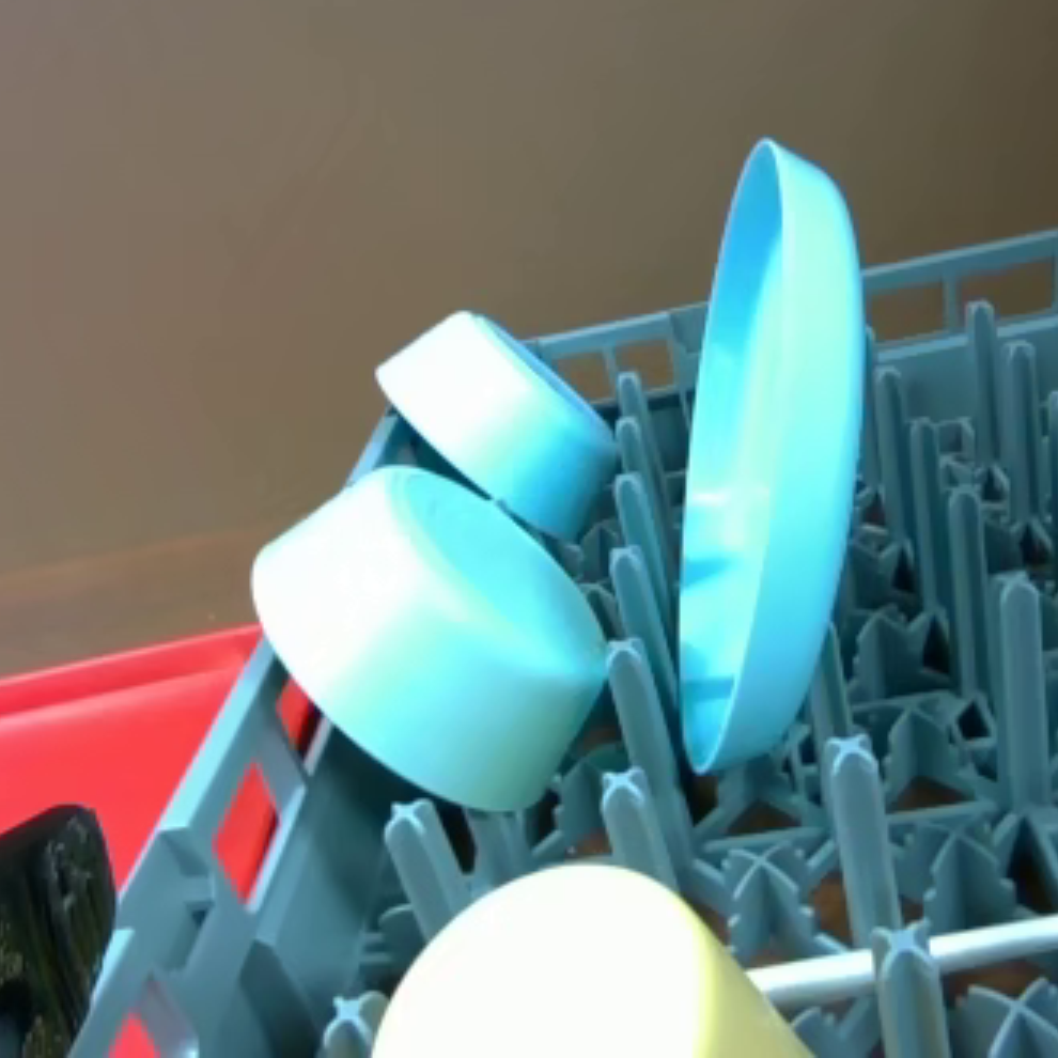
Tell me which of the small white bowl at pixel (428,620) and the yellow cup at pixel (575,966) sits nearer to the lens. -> The yellow cup
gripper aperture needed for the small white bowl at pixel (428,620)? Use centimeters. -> ~10.3 centimeters
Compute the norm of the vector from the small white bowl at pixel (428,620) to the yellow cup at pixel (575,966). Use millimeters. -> ~136 millimeters
